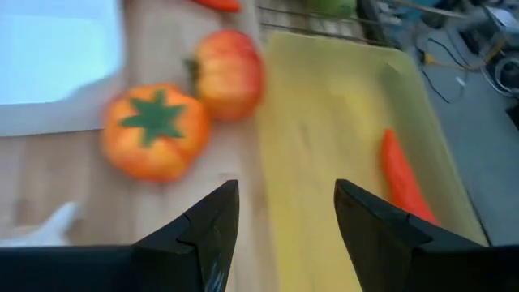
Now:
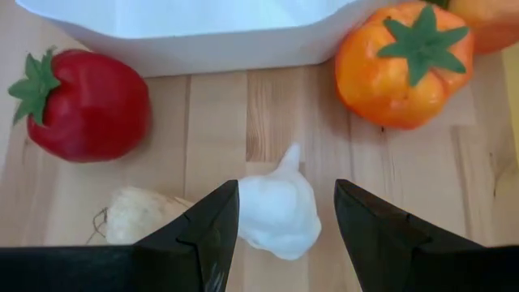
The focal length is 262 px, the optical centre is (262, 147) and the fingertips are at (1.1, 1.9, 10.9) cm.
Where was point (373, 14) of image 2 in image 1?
[125, 92]
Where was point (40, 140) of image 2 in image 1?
out of view
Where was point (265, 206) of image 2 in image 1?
out of view
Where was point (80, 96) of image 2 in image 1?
out of view
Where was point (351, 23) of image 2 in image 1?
[108, 98]
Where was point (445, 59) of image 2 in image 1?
[167, 128]
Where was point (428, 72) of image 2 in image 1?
[158, 138]
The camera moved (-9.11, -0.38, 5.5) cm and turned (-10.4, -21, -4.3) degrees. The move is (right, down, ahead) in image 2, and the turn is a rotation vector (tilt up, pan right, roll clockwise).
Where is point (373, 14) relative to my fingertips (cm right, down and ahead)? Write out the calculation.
Same point in image 1: (125, 92)
Lens distortion: small
With the camera's turn undone = (125, 92) rotated by (10.4, 21, 4.3) degrees = (233, 42)
Disparity in x = 233 - 373 = -140 px
Pixels from centre = 233 - 262 = -29 px
Depth = (focal length · move right - pixels from centre · move ahead) / disparity = (262 · (-9.11) - (-29) · 5.5) / (-140) = (-2386.82 - (-159.5)) / (-140) = -2227.32 / (-140) = 15.9 cm
Right of the camera = (x - centre x) · depth / focal length = (373 - 262) · 15.9 / 262 = 6.7 cm
Down from the camera = (y - centre y) · depth / focal length = (14 - 147) · 15.9 / 262 = -8.1 cm
Offset = (right, down, depth) - fingertips = (6.7, -8.1, 15.9) - (1.1, 1.9, 10.9) = (5.6, -10.0, 5.0) cm
Between the fingers? no
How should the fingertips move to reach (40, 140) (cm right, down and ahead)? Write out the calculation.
Same point in image 1: out of view, so can't triangulate
Depth by eye ≈ 13.8 cm
Right of the camera = (x - centre x) · depth / focal length = (40 - 262) · 13.8 / 262 = -11.7 cm
Down from the camera = (y - centre y) · depth / focal length = (140 - 147) · 13.8 / 262 = -0.4 cm
Offset = (right, down, depth) - fingertips = (-11.7, -0.4, 13.8) - (1.1, 1.9, 10.9) = (-12.8, -2.3, 2.9) cm
Between the fingers? no
